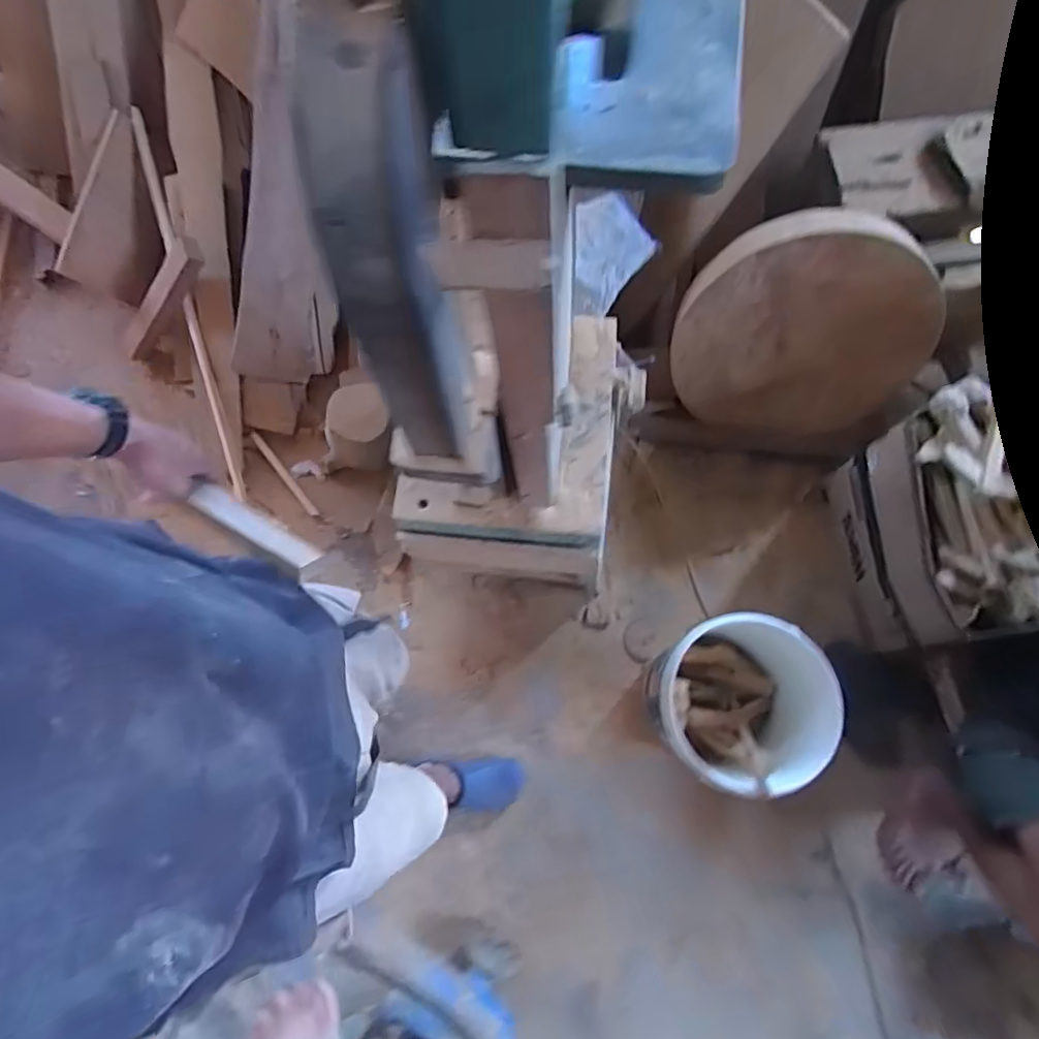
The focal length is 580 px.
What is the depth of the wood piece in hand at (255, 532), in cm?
61.0
